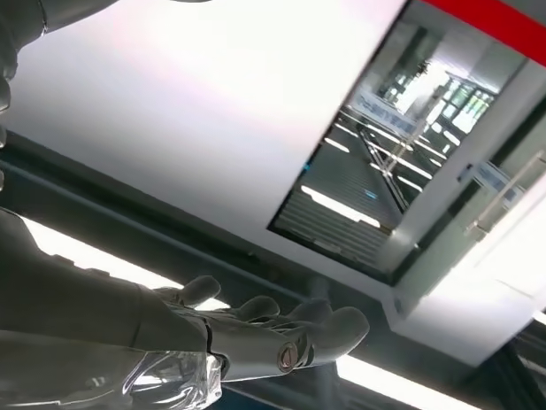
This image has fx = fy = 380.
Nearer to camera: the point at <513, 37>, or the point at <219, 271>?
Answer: The point at <513, 37>, by the look of it.
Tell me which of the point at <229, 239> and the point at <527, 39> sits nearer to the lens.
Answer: The nearer one is the point at <527, 39>.
